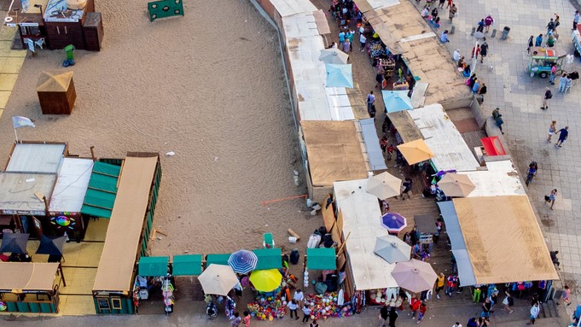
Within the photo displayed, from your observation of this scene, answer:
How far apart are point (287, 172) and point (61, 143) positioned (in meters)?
12.4

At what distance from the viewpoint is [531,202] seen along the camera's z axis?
4306cm

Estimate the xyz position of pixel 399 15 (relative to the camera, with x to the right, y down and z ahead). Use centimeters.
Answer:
(736, -995, 5401)

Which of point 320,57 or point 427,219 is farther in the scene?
point 320,57

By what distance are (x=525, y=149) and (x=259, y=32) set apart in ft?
64.4

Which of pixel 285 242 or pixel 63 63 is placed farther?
pixel 63 63

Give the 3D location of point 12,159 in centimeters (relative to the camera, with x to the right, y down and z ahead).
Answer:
(-1478, -23, 4246)

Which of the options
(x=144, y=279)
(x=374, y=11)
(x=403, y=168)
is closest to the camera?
(x=144, y=279)

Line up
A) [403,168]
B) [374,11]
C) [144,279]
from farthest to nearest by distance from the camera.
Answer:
[374,11], [403,168], [144,279]

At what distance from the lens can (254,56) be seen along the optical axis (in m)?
53.2

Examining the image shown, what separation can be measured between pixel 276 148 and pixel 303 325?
12.4 m

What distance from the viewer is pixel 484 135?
46.7 meters

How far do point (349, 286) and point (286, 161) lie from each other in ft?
33.1

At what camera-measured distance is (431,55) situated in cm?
5097

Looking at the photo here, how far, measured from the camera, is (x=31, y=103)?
4891 centimetres

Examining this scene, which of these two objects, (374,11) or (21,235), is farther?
(374,11)

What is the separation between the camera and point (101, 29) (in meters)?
53.4

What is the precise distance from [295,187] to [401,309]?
9.48m

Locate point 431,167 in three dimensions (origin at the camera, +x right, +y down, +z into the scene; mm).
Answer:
(7722, 234, 43943)

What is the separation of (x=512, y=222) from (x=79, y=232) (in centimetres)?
2175

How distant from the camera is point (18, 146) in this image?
43.2 meters

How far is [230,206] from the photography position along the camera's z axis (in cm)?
4298

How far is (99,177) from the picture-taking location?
41763 mm
